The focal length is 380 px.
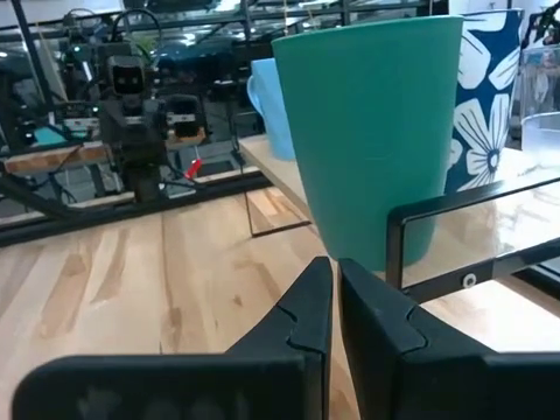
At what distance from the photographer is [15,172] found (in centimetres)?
152.5

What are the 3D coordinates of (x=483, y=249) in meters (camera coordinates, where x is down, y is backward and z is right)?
(0.019, -0.172, 0.097)

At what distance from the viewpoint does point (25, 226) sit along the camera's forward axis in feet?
2.28

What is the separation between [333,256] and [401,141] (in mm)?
67

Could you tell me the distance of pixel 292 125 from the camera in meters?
0.16

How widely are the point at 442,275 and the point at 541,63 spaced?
14.9cm

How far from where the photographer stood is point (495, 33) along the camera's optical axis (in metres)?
0.20

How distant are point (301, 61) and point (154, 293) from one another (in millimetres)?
387

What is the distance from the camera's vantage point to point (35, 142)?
176.1 cm

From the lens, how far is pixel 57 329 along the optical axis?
0.42 m

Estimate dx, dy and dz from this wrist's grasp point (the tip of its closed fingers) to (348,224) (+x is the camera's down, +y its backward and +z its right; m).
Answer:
(-0.012, -0.056, 0.011)

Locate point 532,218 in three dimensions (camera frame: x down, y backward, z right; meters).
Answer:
(0.005, -0.195, 0.137)

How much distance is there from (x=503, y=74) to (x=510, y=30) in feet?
0.07

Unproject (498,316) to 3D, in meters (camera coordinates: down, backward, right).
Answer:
(0.099, -0.333, 0.202)

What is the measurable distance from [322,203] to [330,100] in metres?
0.05

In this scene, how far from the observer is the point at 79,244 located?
25.00 inches

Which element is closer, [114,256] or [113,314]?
[113,314]

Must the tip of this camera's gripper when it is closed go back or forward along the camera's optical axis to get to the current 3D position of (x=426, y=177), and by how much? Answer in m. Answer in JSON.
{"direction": "forward", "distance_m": 0.043}

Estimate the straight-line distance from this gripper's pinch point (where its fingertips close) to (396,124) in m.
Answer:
0.07

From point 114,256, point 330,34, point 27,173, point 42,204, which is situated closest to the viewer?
point 330,34

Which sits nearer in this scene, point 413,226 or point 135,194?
point 413,226

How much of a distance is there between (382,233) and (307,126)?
0.06 metres

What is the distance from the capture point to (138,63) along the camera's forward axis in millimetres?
548

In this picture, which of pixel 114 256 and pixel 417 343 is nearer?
pixel 417 343

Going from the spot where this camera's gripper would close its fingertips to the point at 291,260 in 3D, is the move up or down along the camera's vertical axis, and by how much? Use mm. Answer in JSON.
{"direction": "down", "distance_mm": 46}

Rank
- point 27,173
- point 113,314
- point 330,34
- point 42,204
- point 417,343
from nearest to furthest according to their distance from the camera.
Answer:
point 417,343
point 330,34
point 113,314
point 42,204
point 27,173

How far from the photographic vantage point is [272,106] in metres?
0.36
